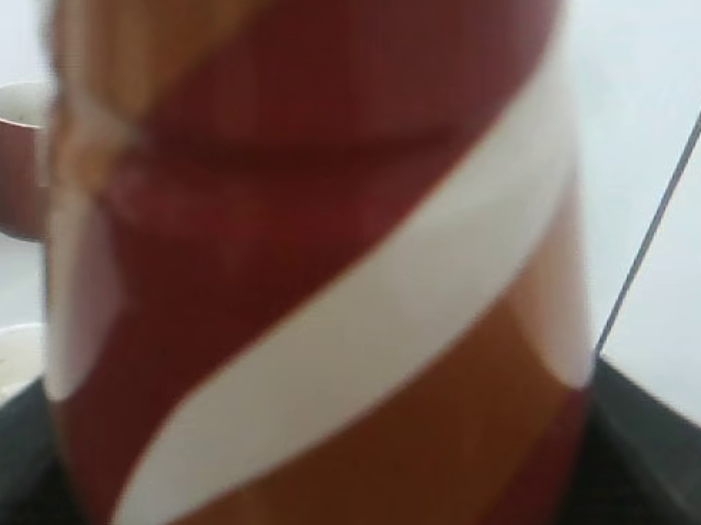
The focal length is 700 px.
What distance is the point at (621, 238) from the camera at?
38.5 cm
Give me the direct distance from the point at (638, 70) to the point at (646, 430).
31.7 cm
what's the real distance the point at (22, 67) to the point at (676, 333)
52.8 cm
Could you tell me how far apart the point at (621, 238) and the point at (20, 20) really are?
48.7 cm
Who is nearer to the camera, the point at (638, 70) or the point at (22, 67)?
The point at (638, 70)
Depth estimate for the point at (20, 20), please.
55.7 cm
